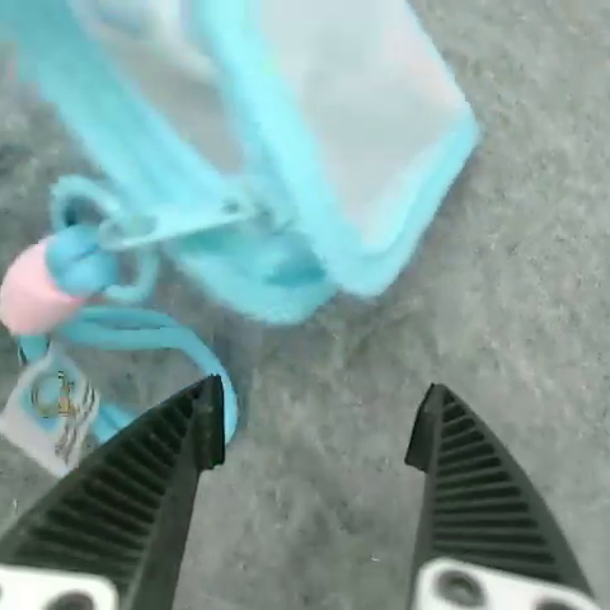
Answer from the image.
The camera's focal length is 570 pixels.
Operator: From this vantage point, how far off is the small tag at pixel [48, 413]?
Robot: 18.4cm from the camera.
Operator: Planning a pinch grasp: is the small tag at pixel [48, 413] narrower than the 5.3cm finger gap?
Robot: yes
